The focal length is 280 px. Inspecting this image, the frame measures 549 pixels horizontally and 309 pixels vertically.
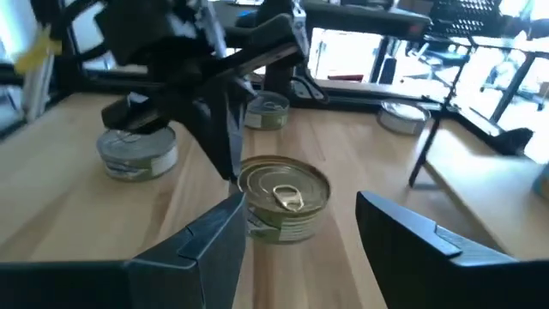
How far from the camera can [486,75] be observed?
3505mm

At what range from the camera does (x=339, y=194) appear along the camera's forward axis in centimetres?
33.3

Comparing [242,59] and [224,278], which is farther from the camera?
[242,59]

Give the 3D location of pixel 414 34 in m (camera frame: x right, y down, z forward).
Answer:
(0.415, -0.370, 0.850)

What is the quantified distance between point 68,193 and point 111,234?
0.082 meters

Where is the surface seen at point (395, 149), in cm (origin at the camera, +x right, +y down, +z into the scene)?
(18.1, -0.8, 43.8)

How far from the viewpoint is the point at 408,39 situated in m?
0.867

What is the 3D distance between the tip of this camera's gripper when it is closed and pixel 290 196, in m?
0.106

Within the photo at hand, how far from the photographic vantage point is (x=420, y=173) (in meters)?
0.385

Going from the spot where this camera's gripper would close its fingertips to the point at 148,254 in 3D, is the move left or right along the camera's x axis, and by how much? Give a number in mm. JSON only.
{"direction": "left", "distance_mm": 39}

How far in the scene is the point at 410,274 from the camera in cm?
7.1

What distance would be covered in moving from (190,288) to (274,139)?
373mm

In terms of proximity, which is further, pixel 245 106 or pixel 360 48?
pixel 360 48

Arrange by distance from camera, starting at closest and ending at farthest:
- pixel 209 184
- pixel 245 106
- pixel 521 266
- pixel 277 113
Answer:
pixel 521 266, pixel 245 106, pixel 209 184, pixel 277 113

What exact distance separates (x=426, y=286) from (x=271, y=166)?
0.601ft

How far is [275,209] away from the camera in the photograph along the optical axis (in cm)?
19.7

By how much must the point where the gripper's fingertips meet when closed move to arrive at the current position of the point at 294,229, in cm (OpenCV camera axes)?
(0.0, 3.5, 9.0)

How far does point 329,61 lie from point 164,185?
3057mm

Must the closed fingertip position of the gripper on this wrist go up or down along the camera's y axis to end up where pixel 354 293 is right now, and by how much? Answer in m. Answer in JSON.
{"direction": "down", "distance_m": 0.096}

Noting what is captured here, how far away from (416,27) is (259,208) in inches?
34.38

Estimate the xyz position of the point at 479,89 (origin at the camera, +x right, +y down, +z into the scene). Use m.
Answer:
(2.519, -0.822, 3.473)

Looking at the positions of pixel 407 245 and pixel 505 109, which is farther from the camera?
pixel 505 109

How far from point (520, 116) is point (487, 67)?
83.0 centimetres

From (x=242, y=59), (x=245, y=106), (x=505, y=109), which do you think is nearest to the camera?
(x=242, y=59)

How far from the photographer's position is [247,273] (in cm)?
23.4

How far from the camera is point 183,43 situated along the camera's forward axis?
0.198 m

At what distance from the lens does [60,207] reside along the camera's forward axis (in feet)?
0.882
